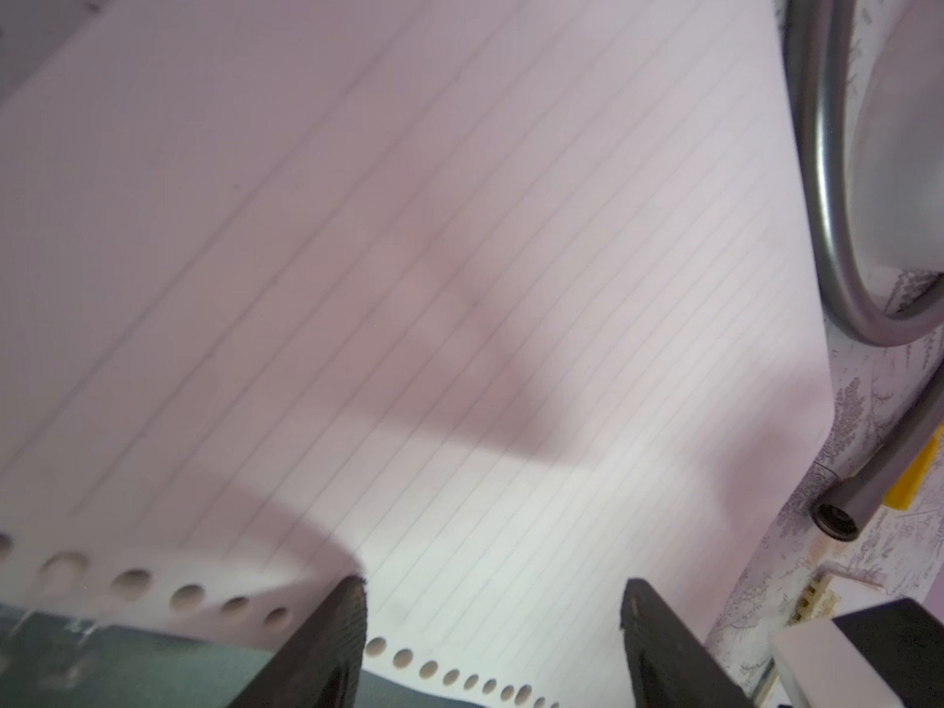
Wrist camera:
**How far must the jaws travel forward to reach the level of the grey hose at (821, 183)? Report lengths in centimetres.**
6.9 cm

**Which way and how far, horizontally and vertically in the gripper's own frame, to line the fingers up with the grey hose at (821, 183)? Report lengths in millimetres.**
Right by 97 mm, then up by 80 mm

